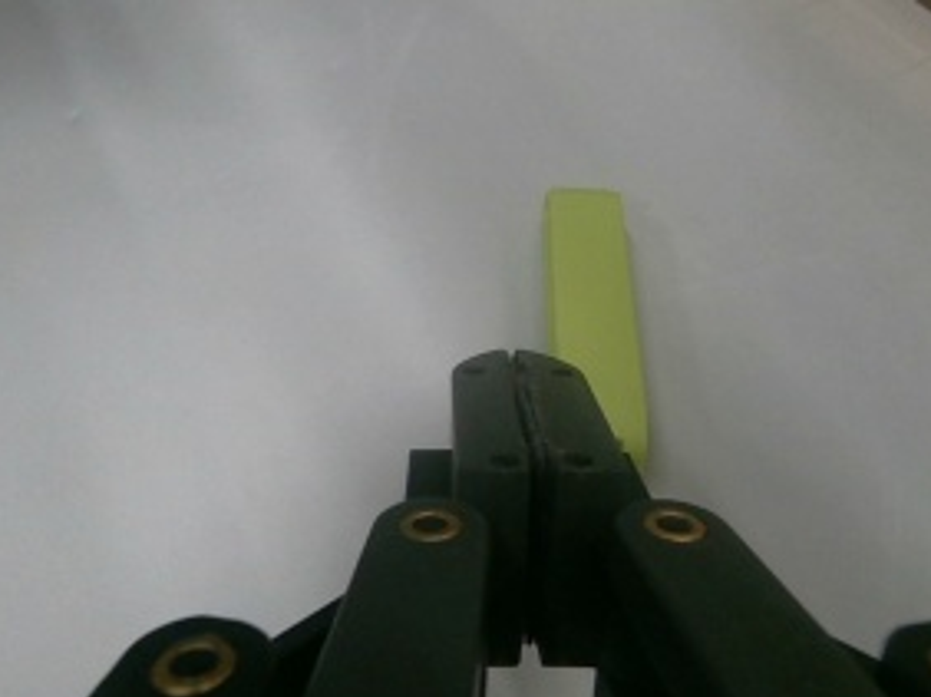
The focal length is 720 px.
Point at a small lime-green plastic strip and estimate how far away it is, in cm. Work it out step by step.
Pixel: (592, 325)
Edge pixels: (553, 332), (635, 322)
Apparent span = √((635 - 553)² + (332 - 322)²) = 83 px
True span ≈ 1.4 cm
Distance = focal length · true span / apparent span = 720 · 1.4 / 83 = 12.1 cm
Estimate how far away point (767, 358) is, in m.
0.12
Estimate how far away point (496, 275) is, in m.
0.13
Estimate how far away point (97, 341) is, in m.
0.12
